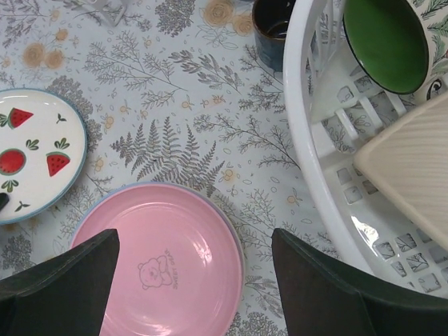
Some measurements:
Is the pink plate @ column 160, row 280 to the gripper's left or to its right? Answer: Easy: left.
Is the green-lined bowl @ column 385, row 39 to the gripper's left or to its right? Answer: Easy: right.
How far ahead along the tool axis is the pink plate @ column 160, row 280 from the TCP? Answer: Roughly 3 inches.
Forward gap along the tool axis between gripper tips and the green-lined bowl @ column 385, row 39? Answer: Close to 9 inches.
